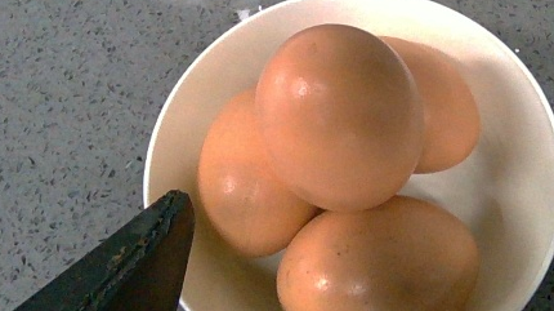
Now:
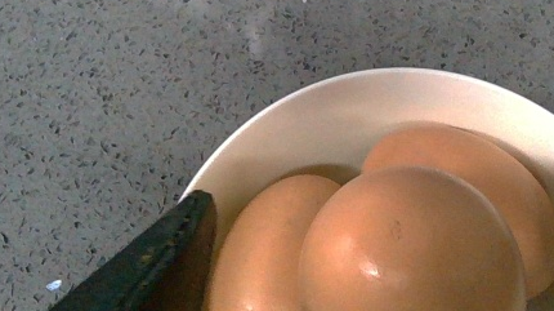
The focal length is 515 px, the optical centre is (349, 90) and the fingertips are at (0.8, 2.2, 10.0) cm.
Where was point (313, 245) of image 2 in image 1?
[260, 87]
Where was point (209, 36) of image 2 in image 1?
out of view
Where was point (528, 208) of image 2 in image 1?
[446, 86]
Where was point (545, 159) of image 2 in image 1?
[466, 57]
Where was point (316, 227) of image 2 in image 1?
[262, 74]
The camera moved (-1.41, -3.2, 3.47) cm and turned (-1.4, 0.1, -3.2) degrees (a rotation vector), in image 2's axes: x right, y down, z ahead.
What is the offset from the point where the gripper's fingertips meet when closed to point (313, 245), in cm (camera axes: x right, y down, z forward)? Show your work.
Same point in image 1: (260, 87)
Lens distortion: small
With the camera's turn undone = (260, 87) rotated by (1.4, -0.1, 3.2) degrees = (260, 69)
Shift in y = 69 - 245 = -176 px
Pixels from centre = 69 - 90 = -21 px
Depth = (focal length * move down - pixels from centre * move ahead) / shift = (515 * (-3.2) - (-21) * 3.47) / (-176) = (-1648 - (-72.87)) / (-176) = -1575.13 / (-176) = 8.9 cm
Right of the camera = (x - centre x) * depth / focal length = (313 - 349) * 8.9 / 515 = -0.6 cm
Down from the camera = (y - centre y) * depth / focal length = (245 - 90) * 8.9 / 515 = 2.7 cm
From the fingertips = (right, down, depth) - fingertips = (-0.6, 2.7, 8.9) - (0.8, 2.2, 10.0) = (-1.4, 0.5, -1.1) cm
Is that point where the fingertips would close? yes
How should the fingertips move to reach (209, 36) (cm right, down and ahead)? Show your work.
Same point in image 1: out of view, so can't triangulate
Depth ~ 20.4 cm
Right of the camera = (x - centre x) * depth / focal length = (209 - 349) * 20.4 / 515 = -5.5 cm
Down from the camera = (y - centre y) * depth / focal length = (36 - 90) * 20.4 / 515 = -2.1 cm
From the fingertips = (right, down, depth) - fingertips = (-5.5, -2.1, 20.4) - (0.8, 2.2, 10.0) = (-6.3, -4.3, 10.4) cm
Is that point where the fingertips would close? no
